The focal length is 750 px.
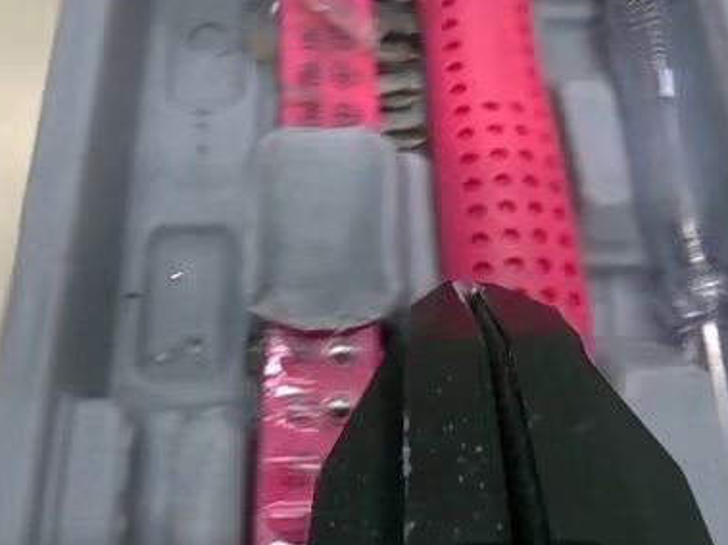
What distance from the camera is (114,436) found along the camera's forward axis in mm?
103

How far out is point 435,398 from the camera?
6.8 centimetres

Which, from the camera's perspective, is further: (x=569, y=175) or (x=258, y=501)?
(x=569, y=175)

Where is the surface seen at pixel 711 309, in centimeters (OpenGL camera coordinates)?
(5.4, -0.6, -11.4)

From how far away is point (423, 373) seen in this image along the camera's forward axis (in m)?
0.071

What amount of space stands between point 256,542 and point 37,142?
0.067 m

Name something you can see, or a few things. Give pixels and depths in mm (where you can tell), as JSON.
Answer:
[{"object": "clear screwdriver", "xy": [655, 167]}, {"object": "pink bit strip", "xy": [315, 33], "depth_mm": 128}, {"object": "pink handle", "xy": [492, 91], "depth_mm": 123}]

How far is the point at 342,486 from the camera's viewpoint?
6.3 centimetres

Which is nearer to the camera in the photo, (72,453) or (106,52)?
(72,453)

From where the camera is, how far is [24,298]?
0.106 meters

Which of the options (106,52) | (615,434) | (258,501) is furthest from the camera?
(106,52)

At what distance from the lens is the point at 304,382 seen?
105 mm

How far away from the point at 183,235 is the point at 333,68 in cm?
3.7

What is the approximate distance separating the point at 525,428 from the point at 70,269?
72 mm

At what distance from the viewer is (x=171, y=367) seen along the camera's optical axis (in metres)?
0.116

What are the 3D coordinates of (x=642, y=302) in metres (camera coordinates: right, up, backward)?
(0.044, -0.005, -0.117)

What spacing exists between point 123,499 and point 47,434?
0.044 ft

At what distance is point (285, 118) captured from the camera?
0.121 m
